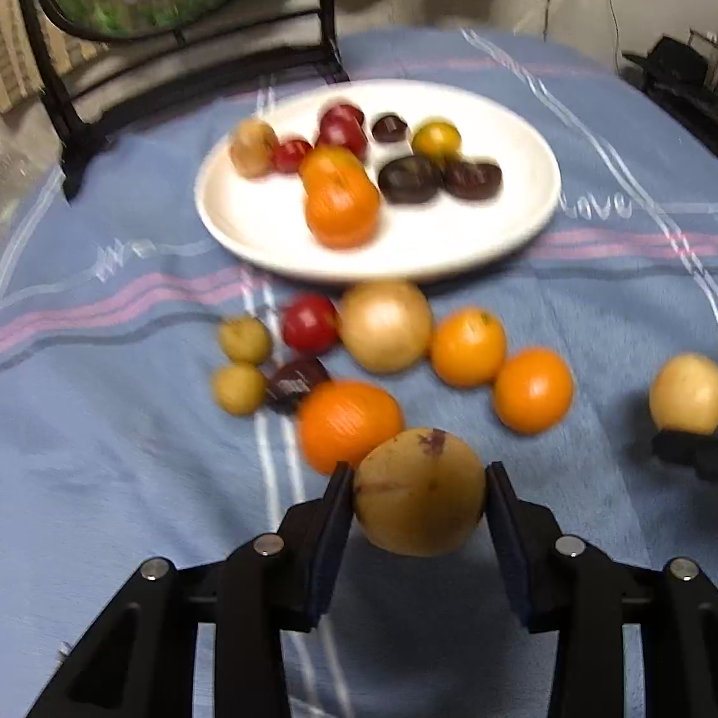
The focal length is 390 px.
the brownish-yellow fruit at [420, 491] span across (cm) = 3.8
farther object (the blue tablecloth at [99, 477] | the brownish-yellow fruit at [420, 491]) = blue tablecloth
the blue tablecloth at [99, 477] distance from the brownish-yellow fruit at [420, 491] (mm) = 186
